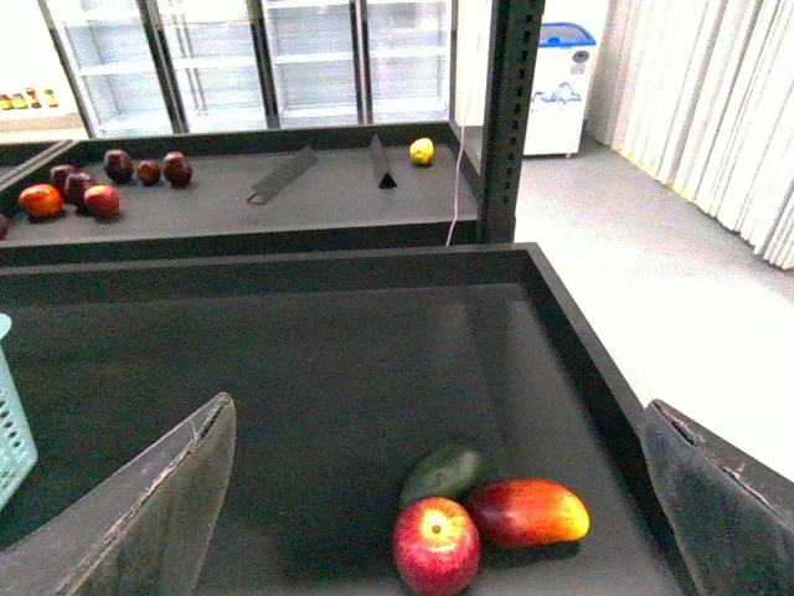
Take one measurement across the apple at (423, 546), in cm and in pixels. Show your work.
Real size: about 7.5 cm
Endpoints: (393, 546), (479, 546)
Apparent size = 479 - 393 = 86 px
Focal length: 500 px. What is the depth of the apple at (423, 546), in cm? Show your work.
Distance = focal length * real size / apparent size = 500 * 7.5 / 86 = 43.6 cm
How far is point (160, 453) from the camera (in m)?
0.08
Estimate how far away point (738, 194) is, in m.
2.45
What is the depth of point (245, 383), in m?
0.69
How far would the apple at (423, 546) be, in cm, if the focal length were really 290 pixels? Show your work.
Distance = focal length * real size / apparent size = 290 * 7.5 / 86 = 25.3 cm
